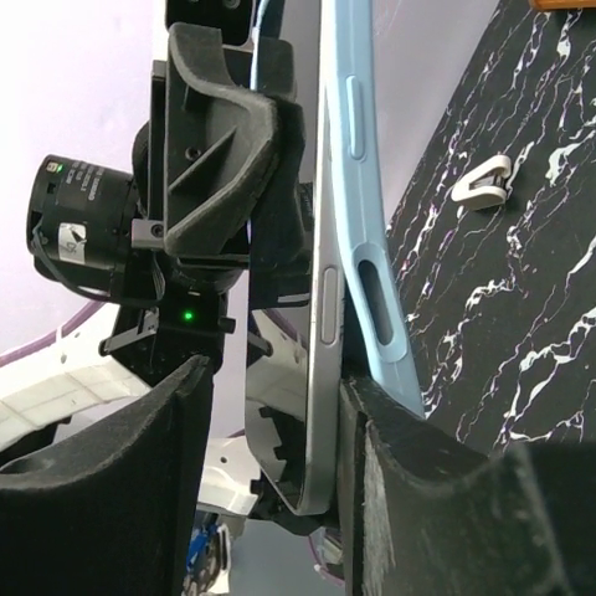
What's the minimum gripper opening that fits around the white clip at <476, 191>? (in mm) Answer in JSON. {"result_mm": 56}
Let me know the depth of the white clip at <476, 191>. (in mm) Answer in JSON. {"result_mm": 563}
